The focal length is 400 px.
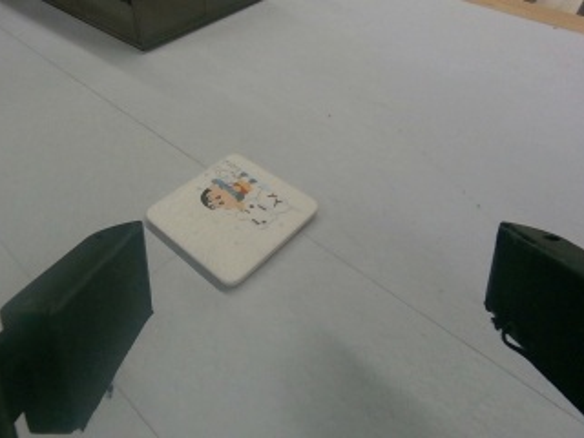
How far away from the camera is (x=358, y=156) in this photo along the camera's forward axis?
0.212 m

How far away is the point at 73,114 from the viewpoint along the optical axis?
23.1 centimetres

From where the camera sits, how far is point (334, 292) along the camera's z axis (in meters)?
0.158

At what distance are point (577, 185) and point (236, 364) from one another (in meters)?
0.189

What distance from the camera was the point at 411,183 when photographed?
0.200 m

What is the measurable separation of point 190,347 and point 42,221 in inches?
3.80

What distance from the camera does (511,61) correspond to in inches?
11.16

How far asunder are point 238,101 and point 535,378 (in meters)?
0.203

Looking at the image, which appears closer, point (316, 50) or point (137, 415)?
point (137, 415)

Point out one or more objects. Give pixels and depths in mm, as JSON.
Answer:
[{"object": "tile", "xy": [232, 218], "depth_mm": 174}]

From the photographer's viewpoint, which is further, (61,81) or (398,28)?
(398,28)

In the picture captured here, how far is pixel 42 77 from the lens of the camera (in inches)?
10.14

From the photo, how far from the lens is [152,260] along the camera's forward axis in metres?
0.166

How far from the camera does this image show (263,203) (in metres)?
0.179

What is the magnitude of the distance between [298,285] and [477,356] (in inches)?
2.74

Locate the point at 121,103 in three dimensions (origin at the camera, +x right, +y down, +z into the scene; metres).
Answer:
(-0.104, -0.071, 0.239)

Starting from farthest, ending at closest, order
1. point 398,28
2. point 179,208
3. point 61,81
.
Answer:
1. point 398,28
2. point 61,81
3. point 179,208

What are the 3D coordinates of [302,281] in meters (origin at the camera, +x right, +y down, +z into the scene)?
(0.004, 0.025, 0.161)
